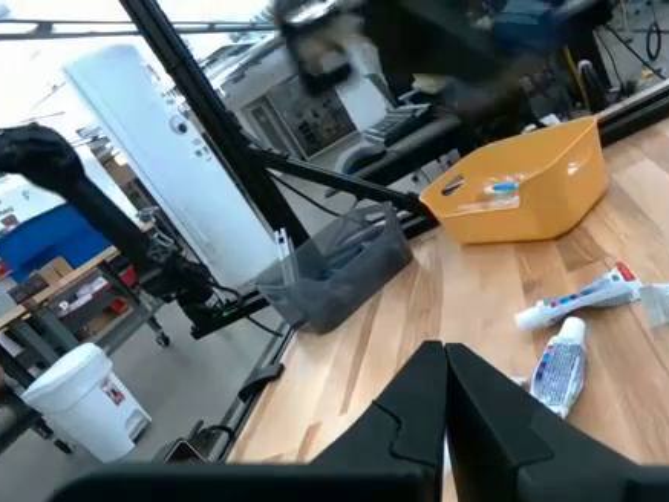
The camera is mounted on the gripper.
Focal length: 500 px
- Horizontal position check: is the orange bin located at (493,208) right or left of the grey bin located at (316,285) in the image?
- Right
- To land on the grey bin located at (316,285), should the orange bin located at (493,208) move up or down on screen?
- Down
- From this view, does the grey bin located at (316,285) appear wider than 400 millimeters? (yes/no)
- No
